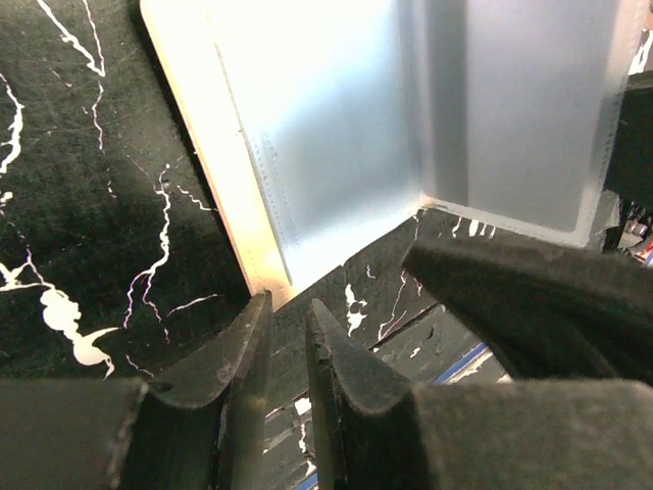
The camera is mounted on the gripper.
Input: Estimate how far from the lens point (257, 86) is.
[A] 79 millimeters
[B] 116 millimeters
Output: B
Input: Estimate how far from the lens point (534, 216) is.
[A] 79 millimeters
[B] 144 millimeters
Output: B
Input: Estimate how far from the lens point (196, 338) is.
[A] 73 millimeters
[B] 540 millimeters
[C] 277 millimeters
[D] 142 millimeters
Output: D
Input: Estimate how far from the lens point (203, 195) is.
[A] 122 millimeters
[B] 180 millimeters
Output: A
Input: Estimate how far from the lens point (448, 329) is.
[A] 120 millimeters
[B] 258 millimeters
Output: B
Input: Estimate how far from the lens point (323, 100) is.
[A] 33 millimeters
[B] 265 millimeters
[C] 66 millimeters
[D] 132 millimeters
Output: D
